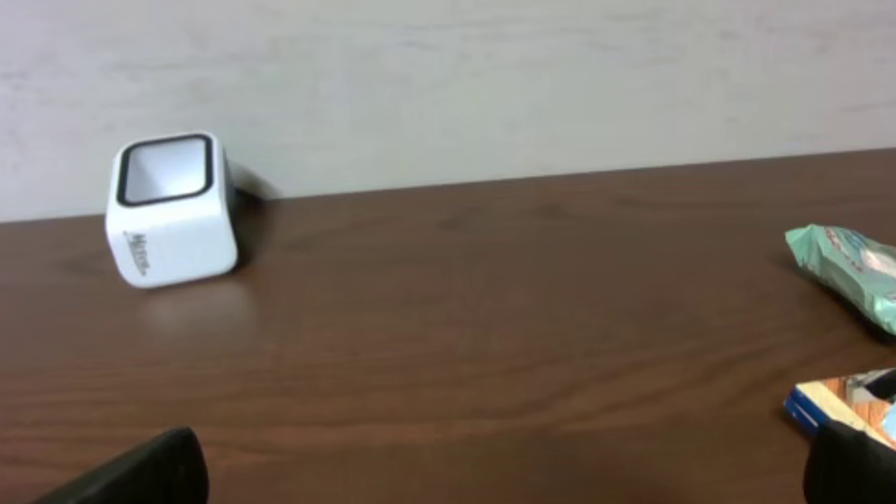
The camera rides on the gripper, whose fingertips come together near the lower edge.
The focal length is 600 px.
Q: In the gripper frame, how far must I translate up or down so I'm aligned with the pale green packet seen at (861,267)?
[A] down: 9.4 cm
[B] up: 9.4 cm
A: A
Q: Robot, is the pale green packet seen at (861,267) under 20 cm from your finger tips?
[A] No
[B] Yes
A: A
